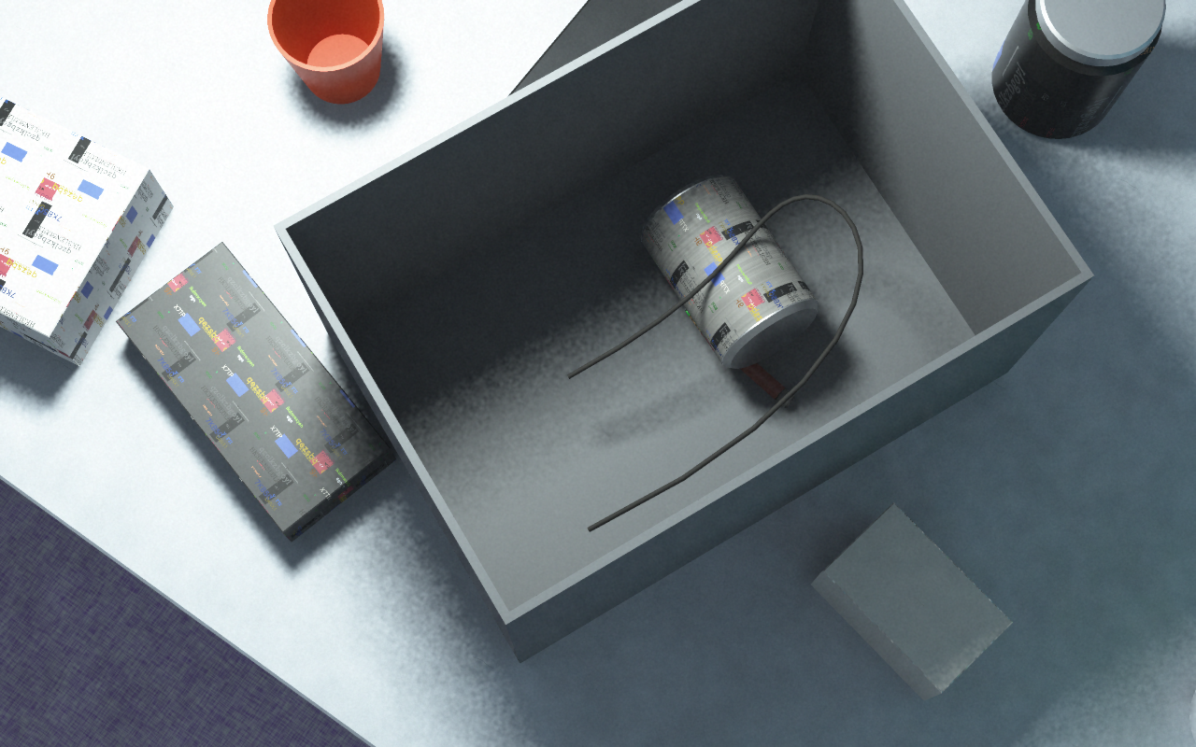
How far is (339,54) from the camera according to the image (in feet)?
4.245

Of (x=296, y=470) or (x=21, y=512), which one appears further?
(x=21, y=512)

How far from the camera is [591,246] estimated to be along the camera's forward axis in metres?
1.261

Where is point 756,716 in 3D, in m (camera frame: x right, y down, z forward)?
(0.102, 0.221, 1.187)

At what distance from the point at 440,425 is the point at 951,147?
0.380 metres

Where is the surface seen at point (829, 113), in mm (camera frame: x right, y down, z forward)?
(160, -181, 1281)

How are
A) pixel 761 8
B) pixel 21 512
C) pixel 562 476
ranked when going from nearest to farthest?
1. pixel 761 8
2. pixel 562 476
3. pixel 21 512

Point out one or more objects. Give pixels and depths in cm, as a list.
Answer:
- can (748, 284): 117.2 cm

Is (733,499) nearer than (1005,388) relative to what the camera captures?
Yes

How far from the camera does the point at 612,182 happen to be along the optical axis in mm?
1273

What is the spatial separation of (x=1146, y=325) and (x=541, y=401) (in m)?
0.414

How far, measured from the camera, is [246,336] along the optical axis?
120.8 centimetres

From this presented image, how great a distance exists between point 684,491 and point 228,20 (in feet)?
1.524

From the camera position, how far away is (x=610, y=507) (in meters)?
1.217

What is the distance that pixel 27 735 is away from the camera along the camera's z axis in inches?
80.50

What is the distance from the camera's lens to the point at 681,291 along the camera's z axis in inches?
47.29

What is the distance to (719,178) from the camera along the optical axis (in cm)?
120.4

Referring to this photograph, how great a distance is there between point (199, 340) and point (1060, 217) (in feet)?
1.934
